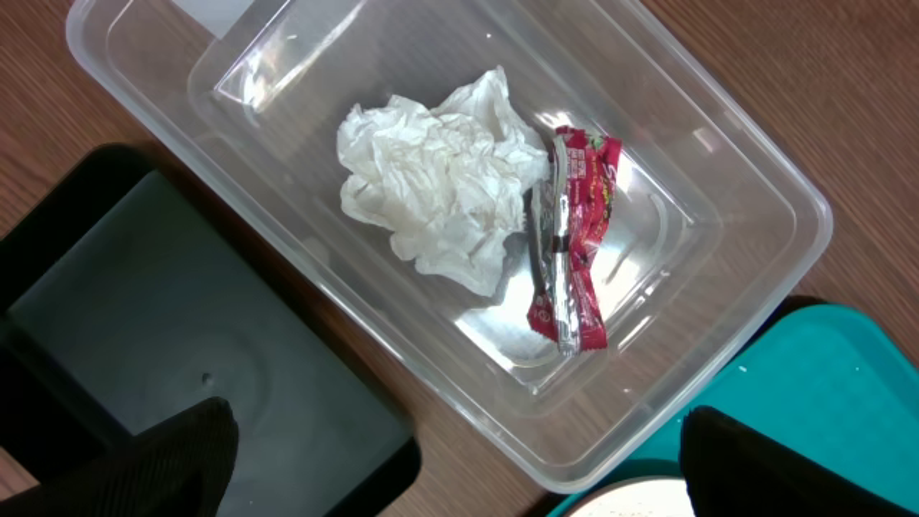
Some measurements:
How deep is the teal tray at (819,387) relative to the fingertips, in the gripper's pointing direction, in mm? Reply in plain English. In the gripper's forward direction, the gap from the tips to the teal tray measures 182mm.
Determine the left-right offset of the teal tray from the fingertips. Measure in mm. Reply in plain English. I need to move sideways to line up with the teal tray, and the move is 251mm to the right.
